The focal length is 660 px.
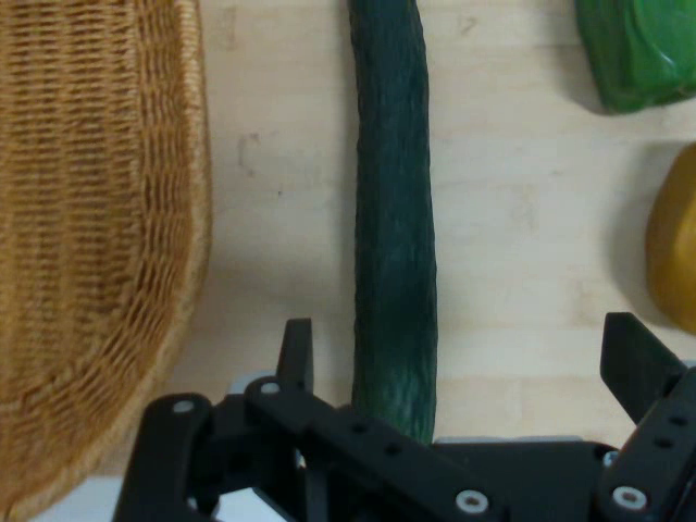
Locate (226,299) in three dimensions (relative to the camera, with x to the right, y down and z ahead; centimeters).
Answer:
(-6.2, 2.0, 33.4)

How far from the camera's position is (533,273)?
1.101ft

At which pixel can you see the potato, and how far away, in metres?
(673,238), 0.297 metres

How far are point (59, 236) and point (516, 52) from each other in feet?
0.83

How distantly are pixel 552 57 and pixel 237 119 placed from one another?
0.551 feet

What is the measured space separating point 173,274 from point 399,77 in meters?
0.14

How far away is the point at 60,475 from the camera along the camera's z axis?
0.25 meters

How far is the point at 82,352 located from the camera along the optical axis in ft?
1.06

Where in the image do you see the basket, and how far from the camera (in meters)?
(98, 218), 0.332 meters

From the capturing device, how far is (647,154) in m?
0.34

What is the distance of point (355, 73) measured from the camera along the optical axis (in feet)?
1.14

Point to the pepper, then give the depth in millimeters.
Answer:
[641,54], 296 millimeters

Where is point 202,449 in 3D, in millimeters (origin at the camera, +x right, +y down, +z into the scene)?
(-27, 36, 124)

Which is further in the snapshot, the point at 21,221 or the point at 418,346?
the point at 21,221

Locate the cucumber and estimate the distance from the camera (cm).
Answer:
(394,238), 29.9 cm

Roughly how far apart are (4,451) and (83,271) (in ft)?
0.30

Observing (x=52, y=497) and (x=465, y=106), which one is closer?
(x=52, y=497)

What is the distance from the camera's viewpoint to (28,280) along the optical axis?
12.92 inches

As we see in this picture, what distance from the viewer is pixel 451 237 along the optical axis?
33.7cm

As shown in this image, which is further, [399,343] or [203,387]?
[203,387]

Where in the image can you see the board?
(510, 218)

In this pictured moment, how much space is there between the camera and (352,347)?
332 mm
